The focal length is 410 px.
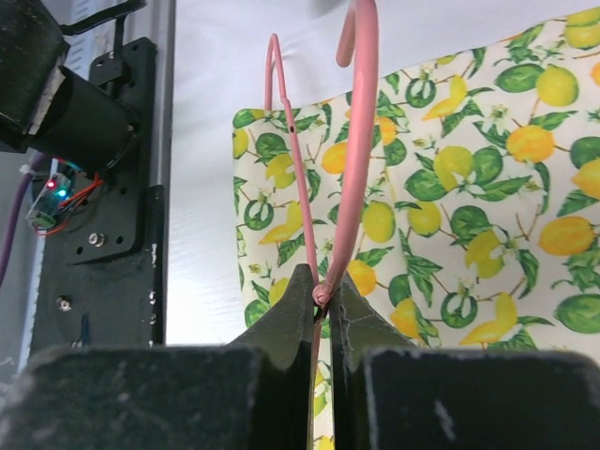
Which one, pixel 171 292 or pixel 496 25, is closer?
pixel 496 25

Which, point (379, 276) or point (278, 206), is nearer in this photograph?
point (379, 276)

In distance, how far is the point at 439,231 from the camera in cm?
21.3

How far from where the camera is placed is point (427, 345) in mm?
194

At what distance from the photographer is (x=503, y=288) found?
19.1 centimetres

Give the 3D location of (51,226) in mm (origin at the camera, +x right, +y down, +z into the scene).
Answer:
(-200, 1, 340)

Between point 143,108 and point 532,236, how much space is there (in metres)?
0.300

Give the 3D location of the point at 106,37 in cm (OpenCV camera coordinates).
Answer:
(-18.7, -18.2, 40.5)

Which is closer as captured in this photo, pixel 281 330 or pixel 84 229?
pixel 281 330

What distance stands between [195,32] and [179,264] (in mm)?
206

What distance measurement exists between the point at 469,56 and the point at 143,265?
0.844ft

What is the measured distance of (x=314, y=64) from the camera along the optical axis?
0.290 m

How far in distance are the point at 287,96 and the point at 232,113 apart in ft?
0.154

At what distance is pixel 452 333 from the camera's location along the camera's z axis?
0.631 feet

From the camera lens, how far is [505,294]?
0.189 m

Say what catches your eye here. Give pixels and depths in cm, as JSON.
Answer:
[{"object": "skirt", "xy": [542, 187], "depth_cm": 19.8}]

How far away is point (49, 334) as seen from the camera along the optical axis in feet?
1.035

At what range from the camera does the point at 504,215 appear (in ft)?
0.664
